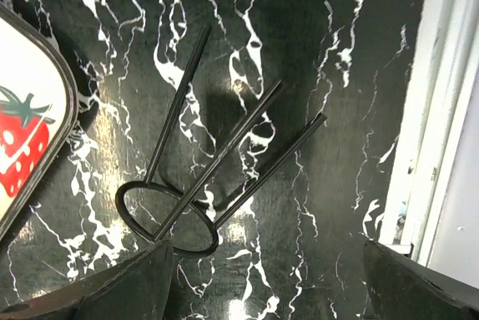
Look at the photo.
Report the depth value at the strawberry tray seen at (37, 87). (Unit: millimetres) about 238 mm
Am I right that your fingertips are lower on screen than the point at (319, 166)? yes
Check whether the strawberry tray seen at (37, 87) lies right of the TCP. no
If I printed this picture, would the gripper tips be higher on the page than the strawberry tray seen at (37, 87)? no
